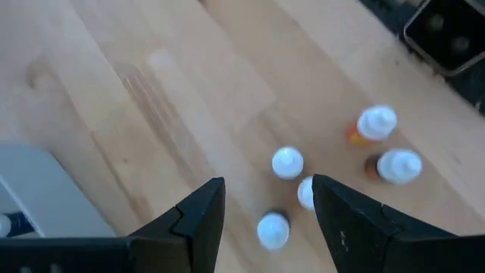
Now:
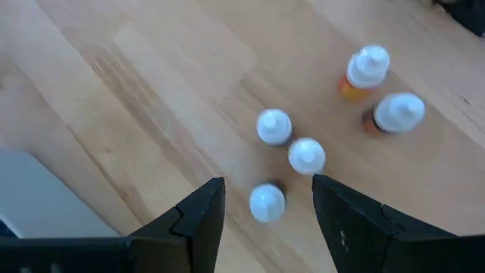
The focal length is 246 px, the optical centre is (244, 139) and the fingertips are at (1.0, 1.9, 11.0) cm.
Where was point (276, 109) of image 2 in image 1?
[291, 147]
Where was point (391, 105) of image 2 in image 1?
[393, 159]
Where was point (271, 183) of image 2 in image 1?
[279, 213]
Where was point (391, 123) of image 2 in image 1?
[391, 174]
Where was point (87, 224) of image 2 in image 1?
[92, 226]
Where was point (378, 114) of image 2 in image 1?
[381, 164]
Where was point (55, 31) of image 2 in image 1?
[92, 44]
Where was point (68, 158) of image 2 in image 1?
[86, 163]
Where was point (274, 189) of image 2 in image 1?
[281, 220]
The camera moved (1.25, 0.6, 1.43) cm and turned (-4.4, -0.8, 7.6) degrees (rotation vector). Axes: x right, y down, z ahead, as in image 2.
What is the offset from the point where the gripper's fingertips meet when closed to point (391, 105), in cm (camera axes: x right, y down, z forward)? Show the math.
Match in image 1: (393, 159)
Lens distortion: small
Without the rotation = (393, 159) rotated by (4.4, 0.8, -7.6) degrees = (398, 120)
Parallax in y = 120 - 105 = 15 px
Pixels from centre = 120 - 139 = -19 px
Depth = (focal length * move down - pixels from centre * move ahead) / parallax = (246 * 0.6 - (-19) * 1.43) / 15 = (147.6 - (-27.17)) / 15 = 174.77 / 15 = 11.7 cm
Right of the camera = (x - centre x) * depth / focal length = (391 - 244) * 11.7 / 246 = 7.0 cm
Down from the camera = (y - centre y) * depth / focal length = (105 - 139) * 11.7 / 246 = -1.6 cm
Offset = (right, down, depth) - fingertips = (7.0, -1.6, 11.7) - (1.0, 1.9, 11.0) = (6.0, -3.5, 0.7) cm
Between the fingers? no
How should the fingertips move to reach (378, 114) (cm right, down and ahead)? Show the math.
Match in image 1: (381, 164)
Lens distortion: small
Without the rotation = (381, 164) rotated by (4.4, 0.8, -7.6) degrees = (386, 127)
Parallax in y = 127 - 114 = 13 px
Pixels from centre = 127 - 139 = -12 px
Depth = (focal length * move down - pixels from centre * move ahead) / parallax = (246 * 0.6 - (-12) * 1.43) / 13 = (147.6 - (-17.16)) / 13 = 164.76 / 13 = 12.7 cm
Right of the camera = (x - centre x) * depth / focal length = (378 - 244) * 12.7 / 246 = 6.9 cm
Down from the camera = (y - centre y) * depth / focal length = (114 - 139) * 12.7 / 246 = -1.3 cm
Offset = (right, down, depth) - fingertips = (6.9, -1.3, 12.7) - (1.0, 1.9, 11.0) = (5.9, -3.2, 1.7) cm
Between the fingers? no
